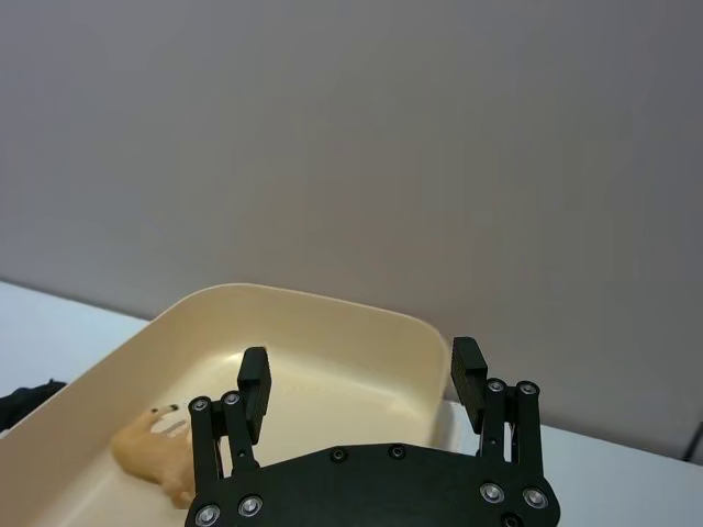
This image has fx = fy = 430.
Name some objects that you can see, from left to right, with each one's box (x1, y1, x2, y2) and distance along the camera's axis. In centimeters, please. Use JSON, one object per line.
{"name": "beige plastic bin", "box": [0, 284, 449, 527], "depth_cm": 39.7}
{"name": "black cloth", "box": [0, 379, 66, 431], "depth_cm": 33.9}
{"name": "tan toy animal", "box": [111, 405, 194, 508], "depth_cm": 31.5}

